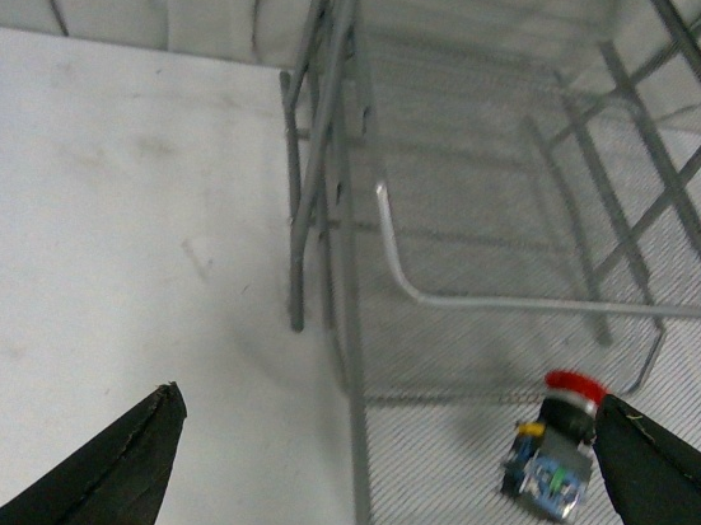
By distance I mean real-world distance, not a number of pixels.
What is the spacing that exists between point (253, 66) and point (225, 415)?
0.340 meters

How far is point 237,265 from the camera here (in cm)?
39.4

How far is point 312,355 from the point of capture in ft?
1.225

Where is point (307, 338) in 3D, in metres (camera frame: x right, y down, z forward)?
(-0.033, 0.057, 0.379)

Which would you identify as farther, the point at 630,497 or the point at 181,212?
the point at 181,212

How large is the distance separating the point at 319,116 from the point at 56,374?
231 mm

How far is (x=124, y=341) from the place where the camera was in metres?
0.339

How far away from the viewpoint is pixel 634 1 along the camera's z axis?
413 mm

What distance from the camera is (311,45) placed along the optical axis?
15.85 inches

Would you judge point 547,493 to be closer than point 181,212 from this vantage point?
Yes

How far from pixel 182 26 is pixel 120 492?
0.451 metres

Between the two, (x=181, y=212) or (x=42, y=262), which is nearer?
(x=42, y=262)

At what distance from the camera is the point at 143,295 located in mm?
359

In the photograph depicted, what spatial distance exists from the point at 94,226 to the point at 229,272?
0.105 m

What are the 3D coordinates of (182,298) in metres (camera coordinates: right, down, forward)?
(-0.123, 0.026, 0.367)

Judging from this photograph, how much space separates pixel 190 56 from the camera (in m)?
0.486

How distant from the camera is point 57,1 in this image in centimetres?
41.6
